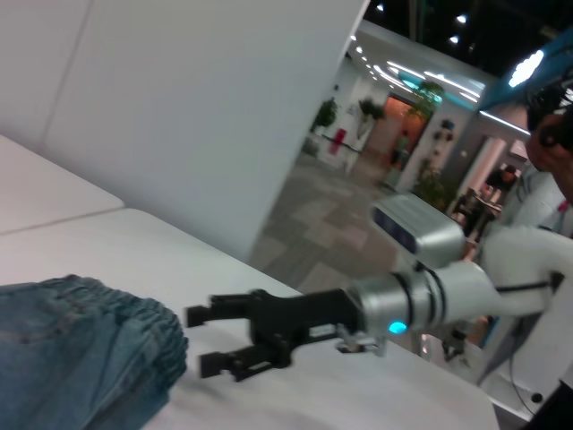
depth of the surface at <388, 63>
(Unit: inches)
196.4in
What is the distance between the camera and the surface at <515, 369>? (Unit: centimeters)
217.5cm
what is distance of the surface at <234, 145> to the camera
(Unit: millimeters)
843mm
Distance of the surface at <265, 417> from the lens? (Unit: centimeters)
49.3cm
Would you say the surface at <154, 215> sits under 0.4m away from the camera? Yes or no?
no
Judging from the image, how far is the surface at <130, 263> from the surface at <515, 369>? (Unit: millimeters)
1948mm
